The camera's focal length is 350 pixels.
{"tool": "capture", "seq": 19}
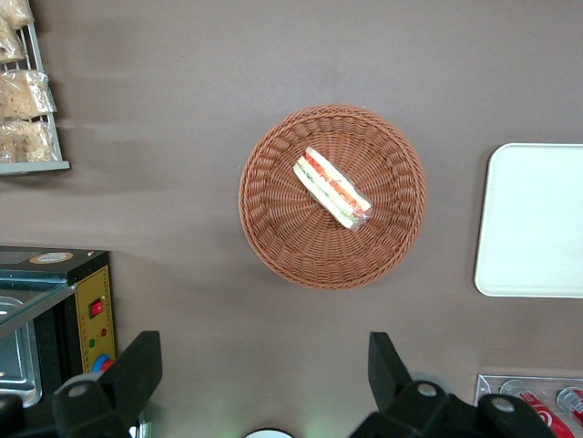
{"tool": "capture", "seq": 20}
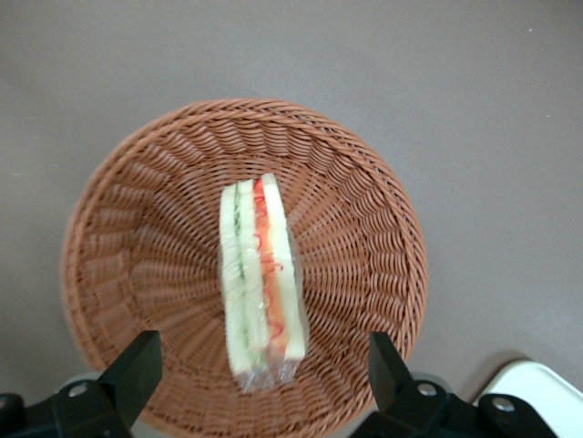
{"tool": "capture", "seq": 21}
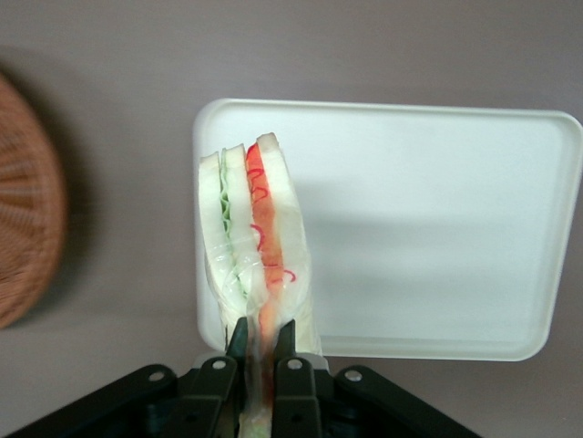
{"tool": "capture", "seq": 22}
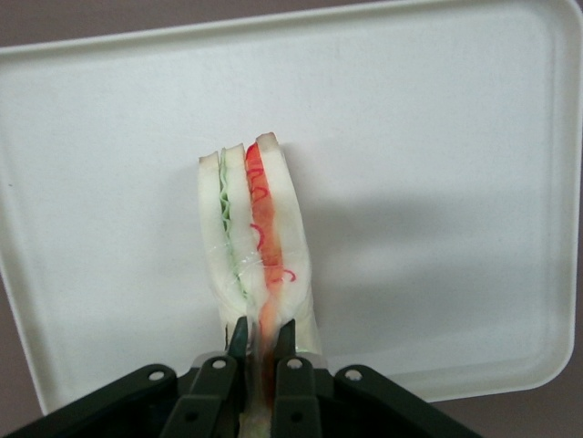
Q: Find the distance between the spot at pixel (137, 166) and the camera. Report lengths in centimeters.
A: 22.6 centimetres
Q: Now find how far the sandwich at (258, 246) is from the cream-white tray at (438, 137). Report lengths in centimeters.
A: 14.4 centimetres
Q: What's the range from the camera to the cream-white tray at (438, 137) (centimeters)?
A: 22.6 centimetres
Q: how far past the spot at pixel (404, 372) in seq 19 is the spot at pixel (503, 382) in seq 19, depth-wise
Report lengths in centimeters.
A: 54.8 centimetres
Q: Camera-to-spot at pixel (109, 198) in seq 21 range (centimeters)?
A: 36.2 centimetres
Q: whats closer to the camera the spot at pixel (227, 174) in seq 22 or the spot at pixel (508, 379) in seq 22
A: the spot at pixel (227, 174) in seq 22
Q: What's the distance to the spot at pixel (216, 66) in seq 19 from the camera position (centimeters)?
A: 56.8 centimetres
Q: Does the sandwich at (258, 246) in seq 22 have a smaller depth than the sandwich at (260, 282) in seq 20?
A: yes
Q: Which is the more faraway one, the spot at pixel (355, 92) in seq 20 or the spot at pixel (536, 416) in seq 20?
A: the spot at pixel (355, 92) in seq 20
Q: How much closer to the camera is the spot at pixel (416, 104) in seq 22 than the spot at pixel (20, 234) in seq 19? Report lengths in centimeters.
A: 41.6 centimetres
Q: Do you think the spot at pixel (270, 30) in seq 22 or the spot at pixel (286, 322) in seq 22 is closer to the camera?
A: the spot at pixel (286, 322) in seq 22
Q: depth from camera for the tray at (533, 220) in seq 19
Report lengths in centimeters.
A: 59.9 centimetres
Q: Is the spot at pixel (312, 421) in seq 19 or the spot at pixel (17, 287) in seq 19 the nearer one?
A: the spot at pixel (17, 287) in seq 19
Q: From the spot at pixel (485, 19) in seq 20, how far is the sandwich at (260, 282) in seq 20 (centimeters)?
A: 30.7 centimetres
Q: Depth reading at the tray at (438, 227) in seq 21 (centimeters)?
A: 36.5 centimetres
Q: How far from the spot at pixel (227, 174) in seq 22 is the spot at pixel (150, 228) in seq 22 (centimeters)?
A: 9.1 centimetres
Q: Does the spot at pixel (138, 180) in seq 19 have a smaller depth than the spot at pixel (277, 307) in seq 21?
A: no
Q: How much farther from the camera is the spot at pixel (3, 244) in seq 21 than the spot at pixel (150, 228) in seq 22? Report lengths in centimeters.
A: 12.6 centimetres
